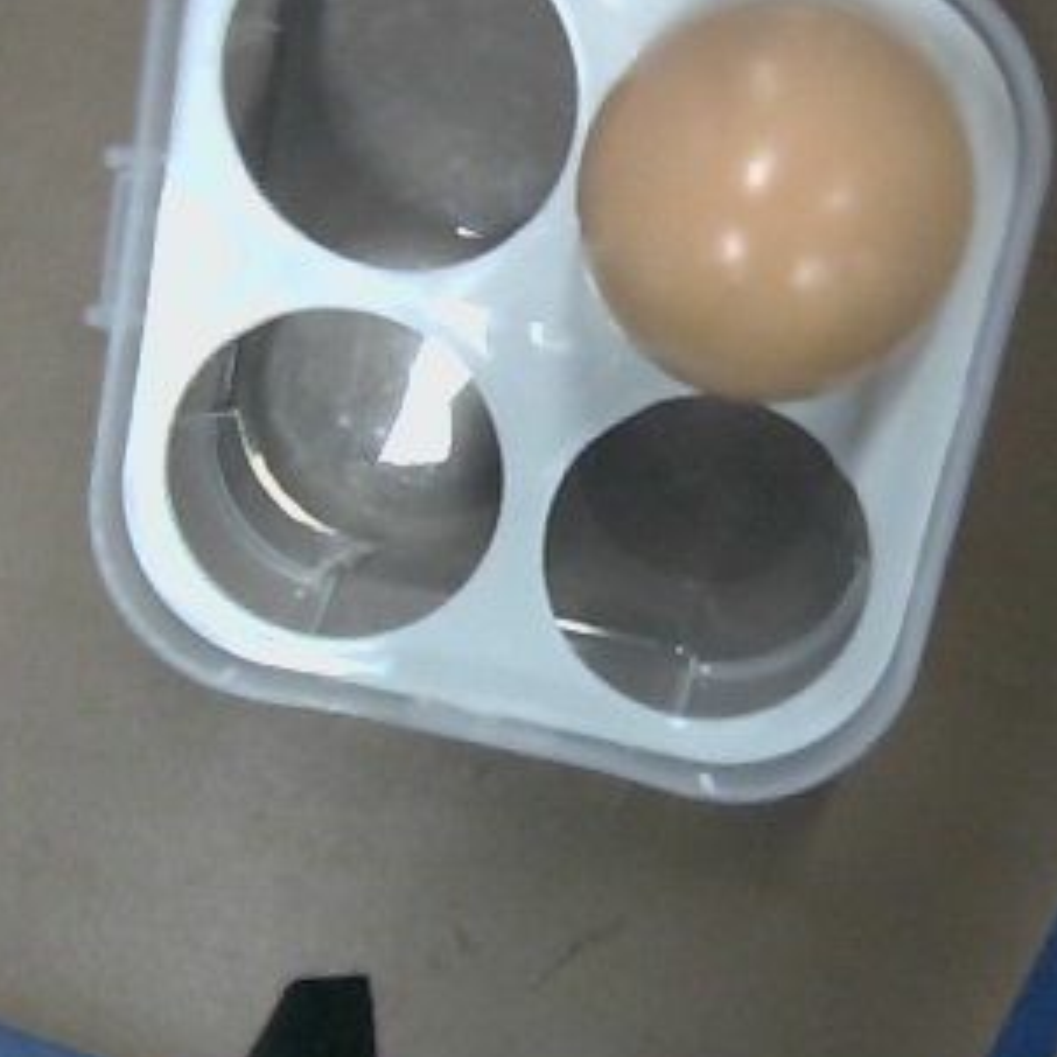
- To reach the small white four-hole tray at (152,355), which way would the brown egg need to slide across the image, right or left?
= left
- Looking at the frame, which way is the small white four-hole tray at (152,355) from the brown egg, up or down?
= down
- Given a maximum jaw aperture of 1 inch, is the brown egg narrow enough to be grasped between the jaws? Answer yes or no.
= No.
